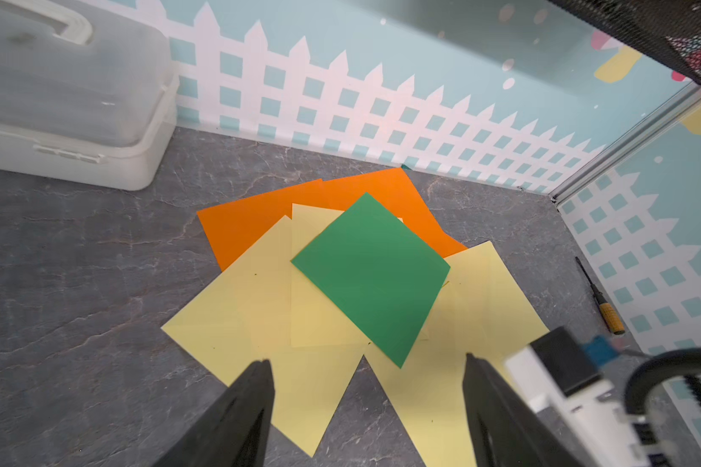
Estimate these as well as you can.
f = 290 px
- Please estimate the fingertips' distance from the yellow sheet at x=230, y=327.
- The fingertips are 27.3 centimetres from the yellow sheet at x=230, y=327.
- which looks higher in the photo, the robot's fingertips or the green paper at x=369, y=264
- In the photo, the green paper at x=369, y=264 appears higher than the robot's fingertips.
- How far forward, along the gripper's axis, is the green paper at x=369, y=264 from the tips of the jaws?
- It's 29.2 centimetres.
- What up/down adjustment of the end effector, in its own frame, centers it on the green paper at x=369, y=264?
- The up/down move of the end effector in its own frame that lines it up with the green paper at x=369, y=264 is 16.3 centimetres down.
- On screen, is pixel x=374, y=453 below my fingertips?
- Yes.
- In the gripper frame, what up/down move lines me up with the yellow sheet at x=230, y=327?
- The up/down offset of the yellow sheet at x=230, y=327 from the tool axis, in gripper coordinates, is 15.6 centimetres down.
